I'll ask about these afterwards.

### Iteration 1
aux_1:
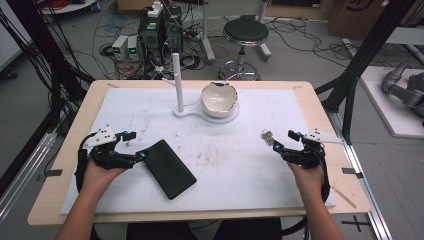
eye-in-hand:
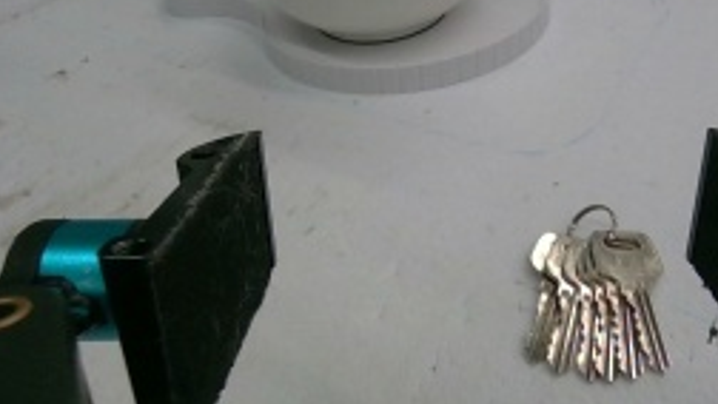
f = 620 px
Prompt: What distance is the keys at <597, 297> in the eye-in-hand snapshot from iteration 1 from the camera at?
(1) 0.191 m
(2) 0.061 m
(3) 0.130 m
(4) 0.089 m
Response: 1


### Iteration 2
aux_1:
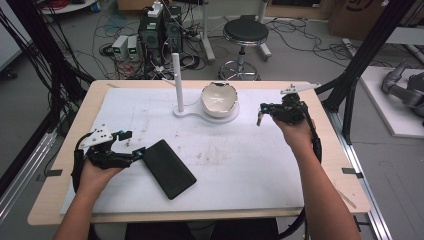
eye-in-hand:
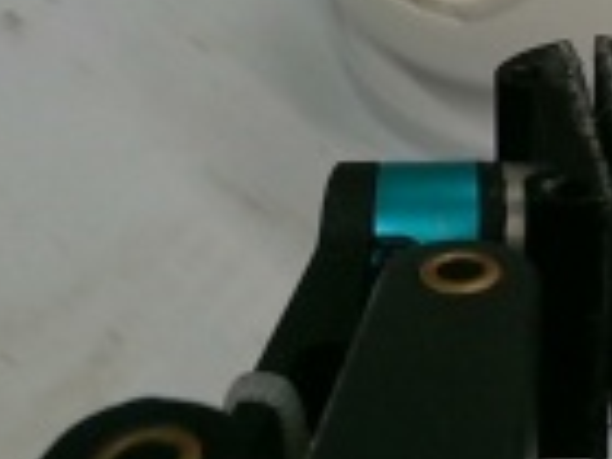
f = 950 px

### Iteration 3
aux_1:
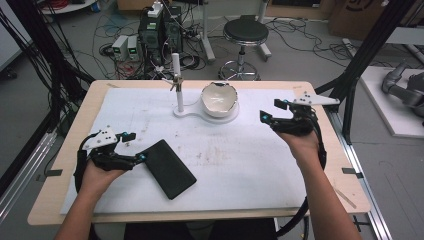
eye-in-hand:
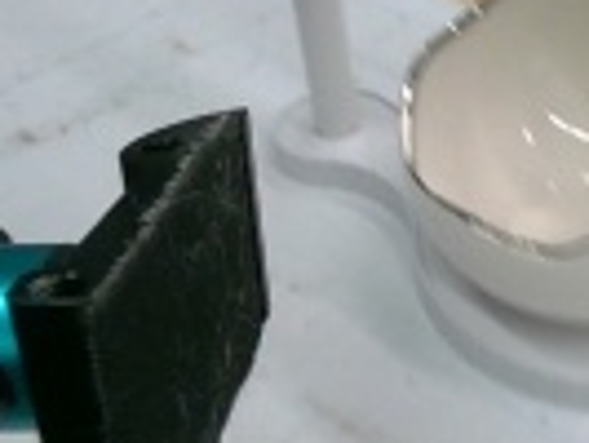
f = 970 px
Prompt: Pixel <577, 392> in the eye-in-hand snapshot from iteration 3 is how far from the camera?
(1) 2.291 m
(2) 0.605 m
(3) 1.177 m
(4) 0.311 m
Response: 4

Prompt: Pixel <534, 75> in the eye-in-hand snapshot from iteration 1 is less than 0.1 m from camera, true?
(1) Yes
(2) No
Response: 2

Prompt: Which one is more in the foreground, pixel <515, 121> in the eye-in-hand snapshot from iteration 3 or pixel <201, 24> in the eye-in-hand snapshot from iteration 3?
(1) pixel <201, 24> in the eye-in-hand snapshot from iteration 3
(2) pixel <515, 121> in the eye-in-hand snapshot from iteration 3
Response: 2

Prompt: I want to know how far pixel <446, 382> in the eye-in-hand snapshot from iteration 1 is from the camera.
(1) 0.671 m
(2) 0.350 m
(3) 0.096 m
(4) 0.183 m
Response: 4

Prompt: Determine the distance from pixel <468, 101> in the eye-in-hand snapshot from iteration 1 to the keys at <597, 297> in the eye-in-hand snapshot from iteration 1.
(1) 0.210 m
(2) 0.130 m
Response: 2

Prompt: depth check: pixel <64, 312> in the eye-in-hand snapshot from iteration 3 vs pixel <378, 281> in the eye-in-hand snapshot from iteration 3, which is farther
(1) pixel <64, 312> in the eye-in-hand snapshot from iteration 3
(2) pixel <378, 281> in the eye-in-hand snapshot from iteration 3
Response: 2

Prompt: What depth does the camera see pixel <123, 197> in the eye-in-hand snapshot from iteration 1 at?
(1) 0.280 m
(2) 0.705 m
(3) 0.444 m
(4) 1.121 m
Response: 1

